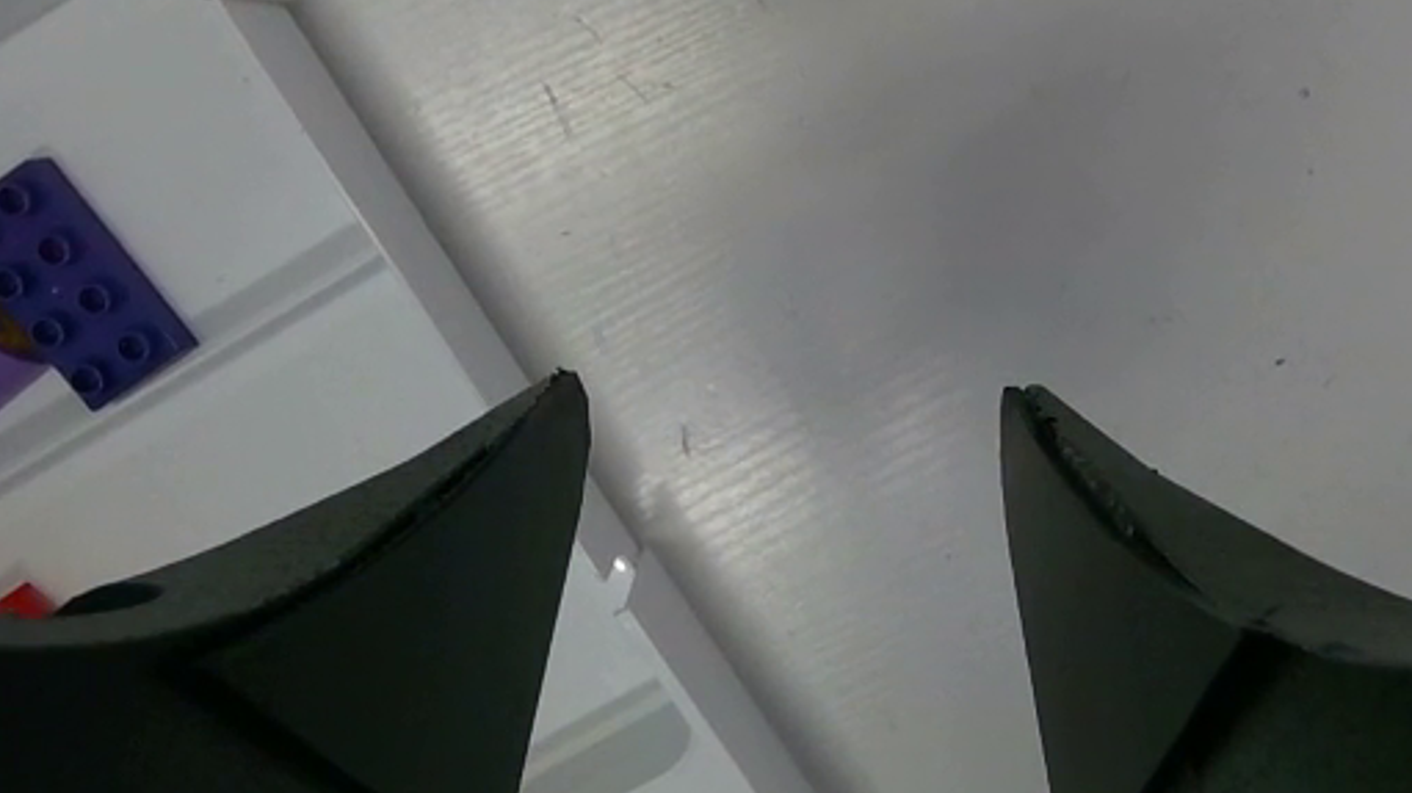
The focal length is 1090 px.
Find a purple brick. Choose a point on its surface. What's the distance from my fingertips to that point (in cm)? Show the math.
Where the fingertips would meet: at (790, 400), depth ≈ 14.9 cm
Purple brick: at (42, 252), depth ≈ 28.9 cm
Forward = object depth − fingertip depth = 28.9 − 14.9 = 14.0 cm
Right of the fingertips ≈ -20.8 cm
Down from the fingertips ≈ -2.3 cm
Straight-line distance = √(forward² + right² + down²) = √(14.0² + (-20.8)² + (-2.3)²) = 25.2 cm
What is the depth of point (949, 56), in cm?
30.2
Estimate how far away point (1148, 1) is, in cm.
30.2
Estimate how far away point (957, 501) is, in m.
0.33
